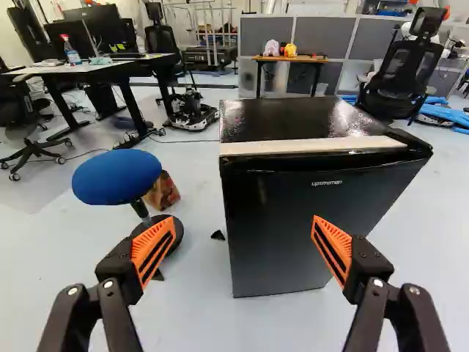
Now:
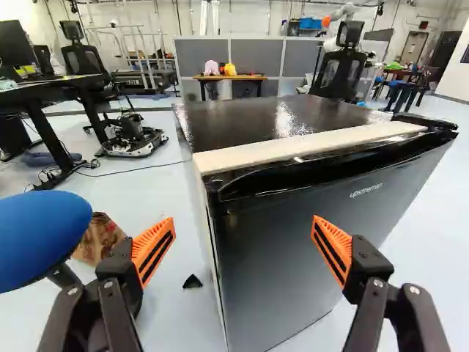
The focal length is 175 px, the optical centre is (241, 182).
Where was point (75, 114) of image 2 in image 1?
[150, 86]
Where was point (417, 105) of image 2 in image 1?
out of view
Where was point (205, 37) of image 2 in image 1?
[270, 15]
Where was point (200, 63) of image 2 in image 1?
[261, 42]
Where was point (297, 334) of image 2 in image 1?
[288, 293]
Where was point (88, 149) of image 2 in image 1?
[158, 119]
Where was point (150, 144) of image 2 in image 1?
[204, 121]
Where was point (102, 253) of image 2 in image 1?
[161, 200]
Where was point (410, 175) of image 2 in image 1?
[376, 180]
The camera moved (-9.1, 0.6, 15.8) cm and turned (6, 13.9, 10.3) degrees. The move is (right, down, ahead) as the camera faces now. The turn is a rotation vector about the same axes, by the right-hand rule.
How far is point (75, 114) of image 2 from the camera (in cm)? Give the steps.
In image 1: (150, 86)
Lens distortion: small
Corrected for the turn = (150, 86) rotated by (-6, -13.9, -10.3) degrees = (76, 117)
Disparity in y = 117 - 114 = 3 px, too small to triangulate
Estimated depth: about 347.6 cm
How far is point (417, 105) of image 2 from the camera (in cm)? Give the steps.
In image 1: out of view, so can't triangulate
Estimated depth: about 412.9 cm
